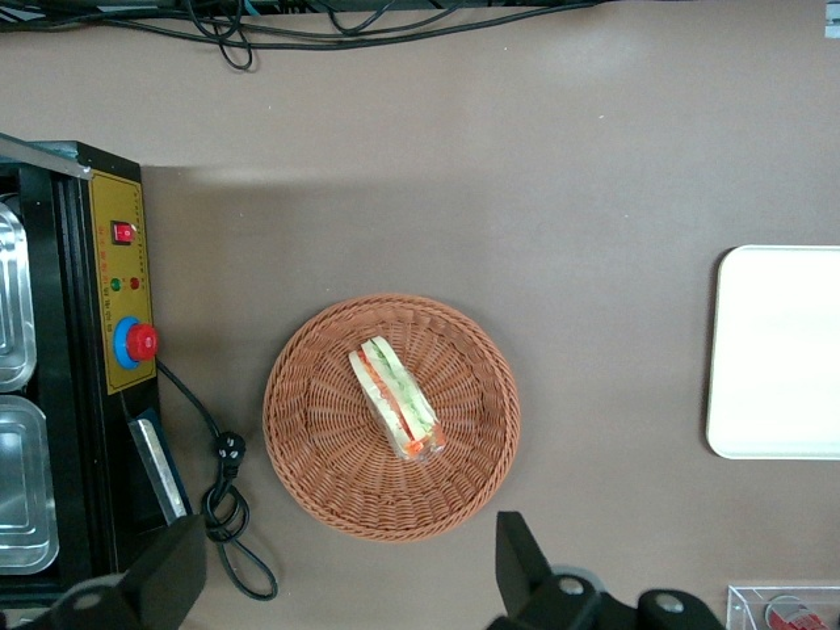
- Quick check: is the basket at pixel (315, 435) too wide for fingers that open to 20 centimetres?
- yes
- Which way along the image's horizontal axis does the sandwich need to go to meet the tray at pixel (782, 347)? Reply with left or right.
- right
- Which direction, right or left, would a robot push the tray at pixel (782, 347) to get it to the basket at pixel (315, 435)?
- left
